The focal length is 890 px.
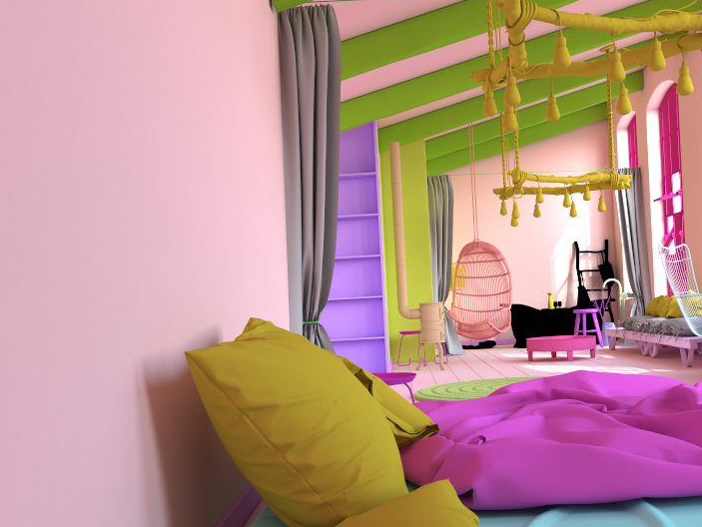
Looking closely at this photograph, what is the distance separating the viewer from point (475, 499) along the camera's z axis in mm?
2455

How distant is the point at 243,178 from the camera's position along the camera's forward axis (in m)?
4.06

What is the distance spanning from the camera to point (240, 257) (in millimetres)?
3855

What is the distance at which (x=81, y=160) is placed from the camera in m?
1.97

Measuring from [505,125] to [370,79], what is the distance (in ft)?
10.7

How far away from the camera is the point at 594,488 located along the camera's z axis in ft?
8.05

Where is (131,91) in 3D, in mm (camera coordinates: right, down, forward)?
(-579, -453, 2385)

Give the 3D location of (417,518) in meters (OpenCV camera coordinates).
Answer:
(0.16, 0.62, 2.10)

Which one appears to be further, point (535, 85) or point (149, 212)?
point (535, 85)

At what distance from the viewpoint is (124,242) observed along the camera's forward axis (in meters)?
2.23

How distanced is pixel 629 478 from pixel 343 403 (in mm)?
839

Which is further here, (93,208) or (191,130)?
(191,130)

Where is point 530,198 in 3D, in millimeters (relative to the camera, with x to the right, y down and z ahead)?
(3141, -1139, 15488)

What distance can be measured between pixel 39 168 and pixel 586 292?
14146 millimetres

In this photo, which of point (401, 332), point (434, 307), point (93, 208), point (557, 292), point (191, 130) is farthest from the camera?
point (557, 292)

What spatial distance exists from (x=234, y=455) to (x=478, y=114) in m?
9.47

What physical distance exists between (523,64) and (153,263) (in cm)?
402

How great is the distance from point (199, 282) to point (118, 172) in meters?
0.86

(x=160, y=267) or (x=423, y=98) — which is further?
(x=423, y=98)

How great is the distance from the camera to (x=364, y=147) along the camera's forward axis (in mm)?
10427

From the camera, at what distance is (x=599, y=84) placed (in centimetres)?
1331

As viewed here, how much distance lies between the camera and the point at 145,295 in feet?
7.80

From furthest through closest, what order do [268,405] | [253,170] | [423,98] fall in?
[423,98] → [253,170] → [268,405]
